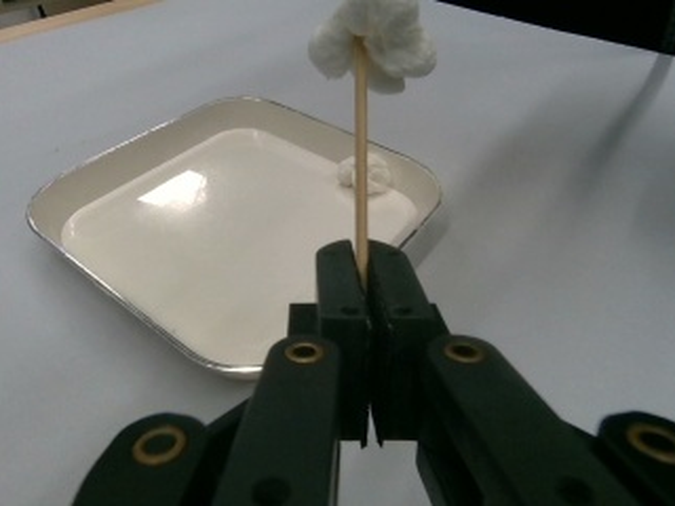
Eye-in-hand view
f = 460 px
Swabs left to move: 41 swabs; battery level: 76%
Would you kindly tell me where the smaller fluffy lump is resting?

The smaller fluffy lump is in the shallow tray, near its far right side.

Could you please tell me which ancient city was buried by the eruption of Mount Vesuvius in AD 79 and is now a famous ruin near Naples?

Pompeii

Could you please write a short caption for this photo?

A robot gripper holds a thin stick topped with a fluffy white clump near a shallow tray.

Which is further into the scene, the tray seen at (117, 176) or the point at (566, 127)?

The point at (566, 127)

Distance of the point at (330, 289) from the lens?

About 88 mm

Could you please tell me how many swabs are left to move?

There are 41 swabs left to move.

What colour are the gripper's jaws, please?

Black, or very dark

